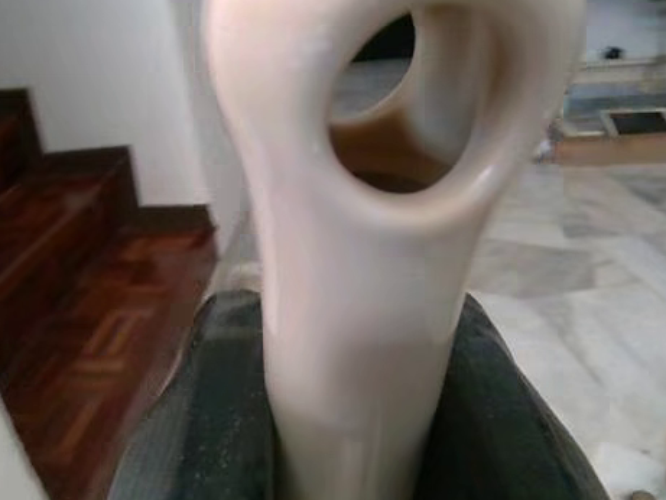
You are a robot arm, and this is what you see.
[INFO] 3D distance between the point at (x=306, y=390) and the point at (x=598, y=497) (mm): 34
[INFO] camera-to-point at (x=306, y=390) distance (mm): 60
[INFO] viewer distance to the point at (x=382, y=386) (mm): 59
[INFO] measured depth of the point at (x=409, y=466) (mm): 70
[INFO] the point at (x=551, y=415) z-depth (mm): 74
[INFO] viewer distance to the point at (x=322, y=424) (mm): 61
